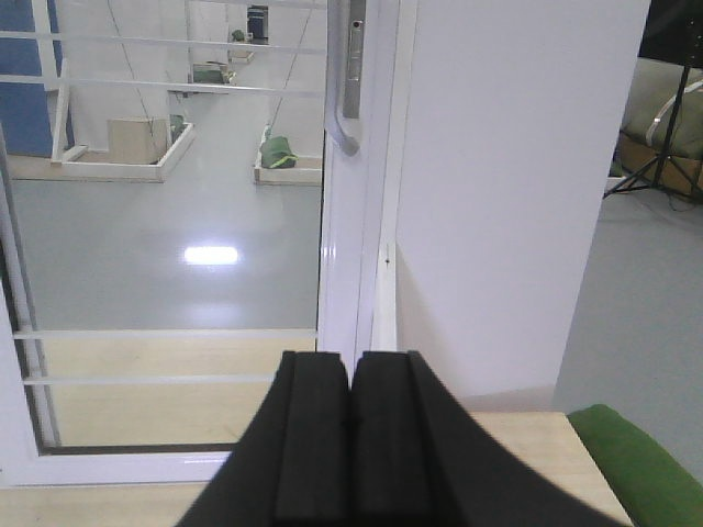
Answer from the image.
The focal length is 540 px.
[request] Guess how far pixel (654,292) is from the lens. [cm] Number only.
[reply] 236.4
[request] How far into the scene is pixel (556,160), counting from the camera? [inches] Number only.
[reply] 41.7
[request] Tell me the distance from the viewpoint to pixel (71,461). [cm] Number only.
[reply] 113.0
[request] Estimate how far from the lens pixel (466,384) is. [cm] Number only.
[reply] 124.9
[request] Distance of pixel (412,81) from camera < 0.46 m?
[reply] No
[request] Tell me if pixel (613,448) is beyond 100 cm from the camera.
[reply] Yes
